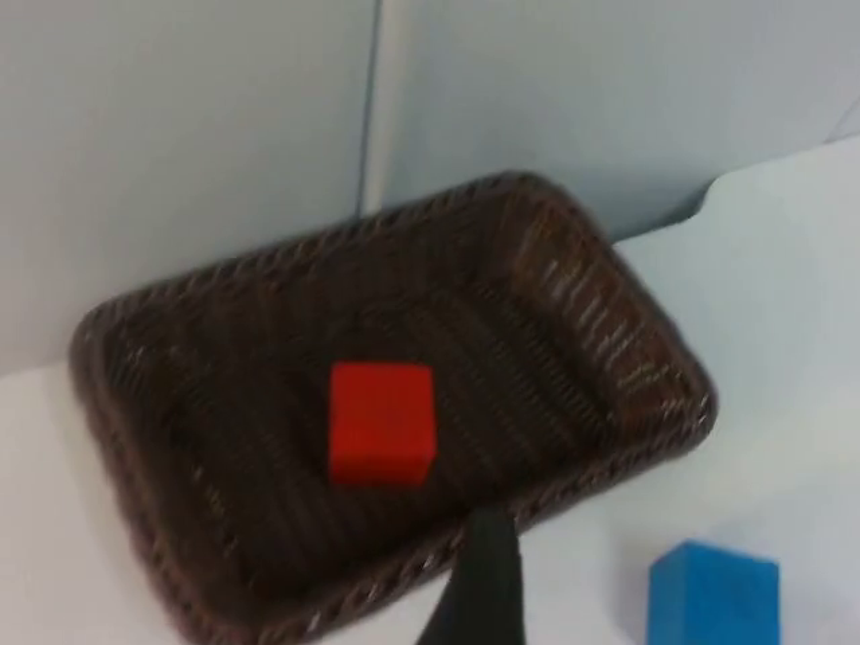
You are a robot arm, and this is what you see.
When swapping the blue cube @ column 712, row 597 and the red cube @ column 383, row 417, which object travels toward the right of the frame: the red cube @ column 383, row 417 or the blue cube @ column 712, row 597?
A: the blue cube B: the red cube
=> B
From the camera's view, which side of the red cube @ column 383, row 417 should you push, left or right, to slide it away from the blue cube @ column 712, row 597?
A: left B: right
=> B
